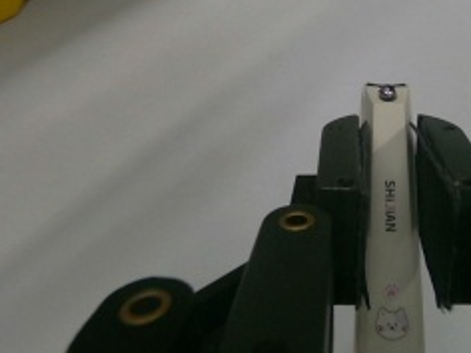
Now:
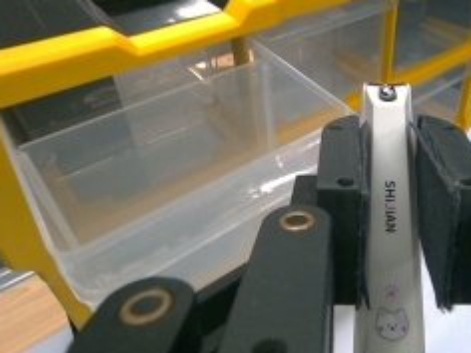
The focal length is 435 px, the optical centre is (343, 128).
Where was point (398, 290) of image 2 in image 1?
moved
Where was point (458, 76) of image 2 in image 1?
out of view
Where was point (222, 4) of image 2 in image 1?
out of view
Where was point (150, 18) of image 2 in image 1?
out of view
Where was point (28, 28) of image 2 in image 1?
out of view
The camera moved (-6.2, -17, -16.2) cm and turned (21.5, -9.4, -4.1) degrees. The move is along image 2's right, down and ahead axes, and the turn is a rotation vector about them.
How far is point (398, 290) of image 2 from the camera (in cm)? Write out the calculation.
Match in image 1: it moved, so can't triangulate
Estimated depth: about 8.3 cm
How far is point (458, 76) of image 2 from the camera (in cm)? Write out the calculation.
Match in image 1: out of view, so can't triangulate
Estimated depth: about 41.2 cm
